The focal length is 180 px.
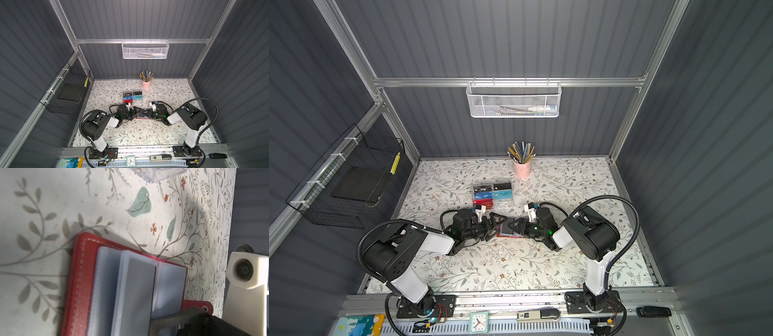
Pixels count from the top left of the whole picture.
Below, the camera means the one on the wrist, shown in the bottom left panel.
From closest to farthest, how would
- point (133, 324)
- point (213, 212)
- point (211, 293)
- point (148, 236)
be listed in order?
point (133, 324)
point (148, 236)
point (213, 212)
point (211, 293)

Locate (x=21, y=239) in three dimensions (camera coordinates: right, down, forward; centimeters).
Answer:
(-4.3, -0.4, 8.1)

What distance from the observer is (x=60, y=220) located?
0.309 ft

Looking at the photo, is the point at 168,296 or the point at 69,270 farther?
the point at 168,296

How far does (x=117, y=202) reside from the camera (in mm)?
126

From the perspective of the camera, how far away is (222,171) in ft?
1.34

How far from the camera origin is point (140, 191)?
14.5 centimetres

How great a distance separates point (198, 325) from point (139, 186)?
0.14m

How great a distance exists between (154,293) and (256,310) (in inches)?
4.05

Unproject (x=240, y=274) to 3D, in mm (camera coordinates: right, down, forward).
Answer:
(107, 21, 163)

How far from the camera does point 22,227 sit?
0.268 ft

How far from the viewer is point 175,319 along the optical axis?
16.4 centimetres

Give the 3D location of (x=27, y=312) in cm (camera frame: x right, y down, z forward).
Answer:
(-4.4, 2.4, 8.3)

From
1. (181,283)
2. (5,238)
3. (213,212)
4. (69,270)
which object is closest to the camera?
(5,238)

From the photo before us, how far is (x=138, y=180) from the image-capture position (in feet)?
0.47

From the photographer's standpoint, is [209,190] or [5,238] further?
[209,190]

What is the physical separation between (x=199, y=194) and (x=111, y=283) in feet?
0.72

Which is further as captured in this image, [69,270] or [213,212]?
[213,212]

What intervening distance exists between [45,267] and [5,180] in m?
0.03

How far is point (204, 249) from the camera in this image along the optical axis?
315 mm

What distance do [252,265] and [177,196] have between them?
10.6 centimetres

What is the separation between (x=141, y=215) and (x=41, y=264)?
0.269 ft

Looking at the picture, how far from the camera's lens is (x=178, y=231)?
0.21 meters
